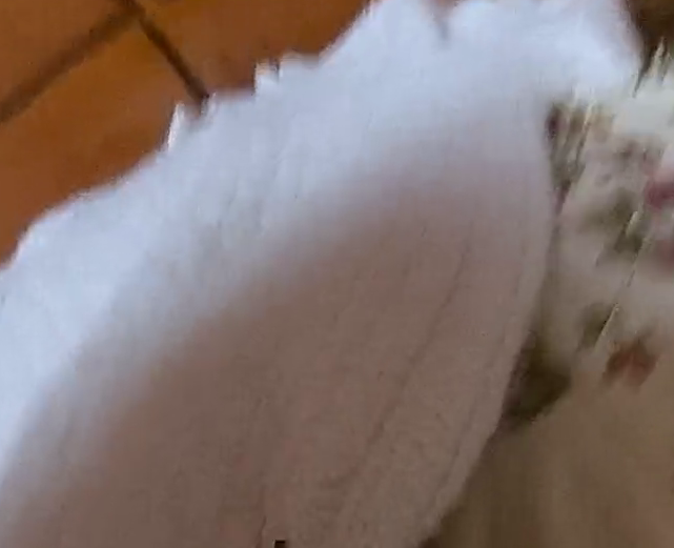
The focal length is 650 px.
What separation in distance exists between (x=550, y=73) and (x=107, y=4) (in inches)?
16.86

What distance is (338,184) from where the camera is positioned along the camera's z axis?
276 millimetres

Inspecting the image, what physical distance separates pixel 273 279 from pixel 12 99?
19.96 inches

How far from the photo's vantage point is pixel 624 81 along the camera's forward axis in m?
0.270

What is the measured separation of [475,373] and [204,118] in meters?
0.380

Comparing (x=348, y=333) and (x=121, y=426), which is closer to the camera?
(x=348, y=333)

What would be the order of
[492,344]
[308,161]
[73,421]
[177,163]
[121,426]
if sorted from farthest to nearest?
[177,163] > [308,161] > [73,421] > [121,426] > [492,344]

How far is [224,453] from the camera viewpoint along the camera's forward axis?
0.179 metres

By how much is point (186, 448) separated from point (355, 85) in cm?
24.7

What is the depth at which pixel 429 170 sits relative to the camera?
0.822ft

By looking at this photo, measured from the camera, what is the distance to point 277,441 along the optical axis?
0.169 metres

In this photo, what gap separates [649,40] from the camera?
0.290 meters

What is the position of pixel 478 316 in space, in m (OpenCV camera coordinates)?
(0.039, 0.011, 0.173)

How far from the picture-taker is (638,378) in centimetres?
14.8

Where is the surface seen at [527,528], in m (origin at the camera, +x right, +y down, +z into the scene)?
(0.043, 0.056, 0.133)

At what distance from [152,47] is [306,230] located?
0.404 metres

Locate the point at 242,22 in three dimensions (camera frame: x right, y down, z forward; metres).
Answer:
(-0.083, -0.233, 0.559)

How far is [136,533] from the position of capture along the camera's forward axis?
174 mm

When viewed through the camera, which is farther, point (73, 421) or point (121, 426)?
point (73, 421)

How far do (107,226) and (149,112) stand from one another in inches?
9.08

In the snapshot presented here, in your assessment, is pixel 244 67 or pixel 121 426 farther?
pixel 244 67

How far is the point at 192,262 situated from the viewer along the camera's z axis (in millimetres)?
299

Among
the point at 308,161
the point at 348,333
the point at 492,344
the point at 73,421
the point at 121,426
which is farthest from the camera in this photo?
the point at 308,161
